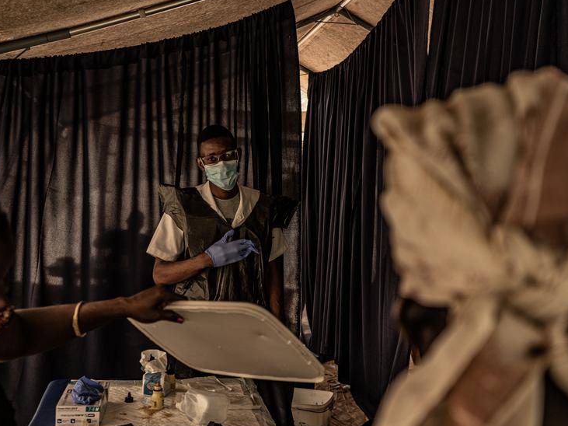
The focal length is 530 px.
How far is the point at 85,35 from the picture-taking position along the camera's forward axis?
3.25 m

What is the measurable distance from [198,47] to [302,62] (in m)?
2.94

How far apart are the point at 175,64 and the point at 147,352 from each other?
223 cm

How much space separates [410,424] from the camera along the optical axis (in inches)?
16.4

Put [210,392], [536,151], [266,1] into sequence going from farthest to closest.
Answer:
[266,1] → [210,392] → [536,151]

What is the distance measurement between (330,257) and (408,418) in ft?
17.1

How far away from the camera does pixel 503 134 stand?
412mm

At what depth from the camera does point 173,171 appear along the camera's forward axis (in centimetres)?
393

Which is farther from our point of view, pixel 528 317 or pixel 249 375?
pixel 249 375

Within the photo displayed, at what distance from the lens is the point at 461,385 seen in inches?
16.9

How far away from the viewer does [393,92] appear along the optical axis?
13.4 feet

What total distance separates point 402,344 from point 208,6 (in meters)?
2.51

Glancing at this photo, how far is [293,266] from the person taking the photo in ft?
11.2

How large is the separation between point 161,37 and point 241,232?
6.01ft

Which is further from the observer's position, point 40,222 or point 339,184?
point 339,184

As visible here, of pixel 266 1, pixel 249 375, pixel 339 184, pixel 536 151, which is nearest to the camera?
pixel 536 151

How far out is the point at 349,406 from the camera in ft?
15.2

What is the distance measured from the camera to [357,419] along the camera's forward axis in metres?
4.37

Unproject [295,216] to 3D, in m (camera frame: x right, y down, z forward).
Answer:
(0.08, 0.02, 3.51)

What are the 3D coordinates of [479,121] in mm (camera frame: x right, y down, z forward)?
(153, -71, 418)

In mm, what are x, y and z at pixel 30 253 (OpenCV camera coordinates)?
(-1862, 294, 3891)

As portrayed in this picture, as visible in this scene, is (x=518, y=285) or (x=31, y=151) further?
(x=31, y=151)

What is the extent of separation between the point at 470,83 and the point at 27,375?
3.44 meters
